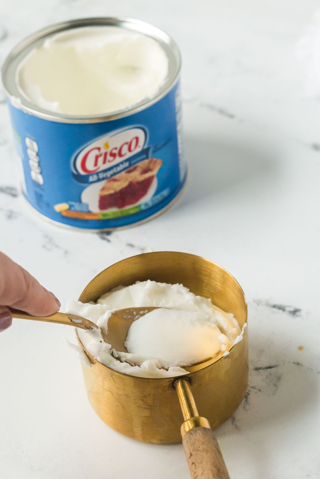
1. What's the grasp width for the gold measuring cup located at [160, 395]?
8.6 cm
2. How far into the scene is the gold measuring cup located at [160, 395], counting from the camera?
41.1 cm
